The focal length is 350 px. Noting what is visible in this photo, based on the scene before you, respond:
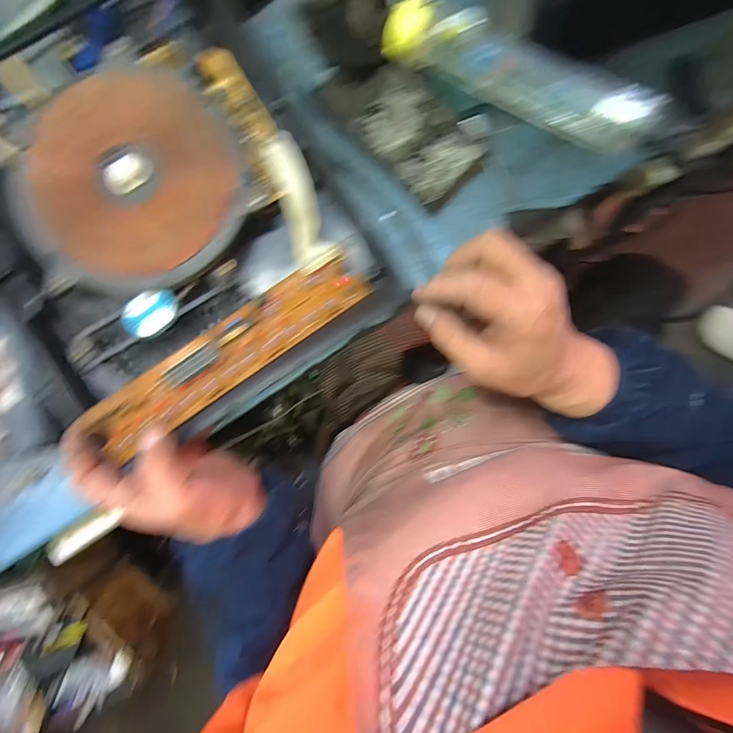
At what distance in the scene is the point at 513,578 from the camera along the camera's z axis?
7.04 inches

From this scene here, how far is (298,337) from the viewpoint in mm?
303

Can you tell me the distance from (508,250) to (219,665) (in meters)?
0.417

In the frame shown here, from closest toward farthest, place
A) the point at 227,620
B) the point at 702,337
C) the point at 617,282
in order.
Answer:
the point at 227,620
the point at 617,282
the point at 702,337

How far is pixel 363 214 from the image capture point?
0.324 metres

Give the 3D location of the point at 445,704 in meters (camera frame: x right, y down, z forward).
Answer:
(0.034, 0.146, 0.152)

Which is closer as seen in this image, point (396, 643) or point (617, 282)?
point (396, 643)

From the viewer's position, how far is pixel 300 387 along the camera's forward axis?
1.165 meters

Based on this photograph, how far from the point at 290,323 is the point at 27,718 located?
798 mm

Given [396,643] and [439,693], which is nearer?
[439,693]

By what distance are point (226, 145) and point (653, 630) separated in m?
0.399

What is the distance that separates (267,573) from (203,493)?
0.090 m

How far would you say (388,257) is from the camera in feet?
1.048

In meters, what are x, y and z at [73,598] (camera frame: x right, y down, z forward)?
(-0.430, 0.339, 0.514)

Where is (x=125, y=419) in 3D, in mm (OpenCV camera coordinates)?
(-195, 43, 284)

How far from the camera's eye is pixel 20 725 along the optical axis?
548mm

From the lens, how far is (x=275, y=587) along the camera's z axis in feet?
0.997

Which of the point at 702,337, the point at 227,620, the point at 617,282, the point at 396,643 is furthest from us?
the point at 702,337

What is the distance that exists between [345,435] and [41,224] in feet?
1.148

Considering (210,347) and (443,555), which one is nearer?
(443,555)

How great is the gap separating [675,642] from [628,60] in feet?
1.346

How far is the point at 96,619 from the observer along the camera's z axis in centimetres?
51.4

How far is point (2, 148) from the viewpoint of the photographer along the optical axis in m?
0.285
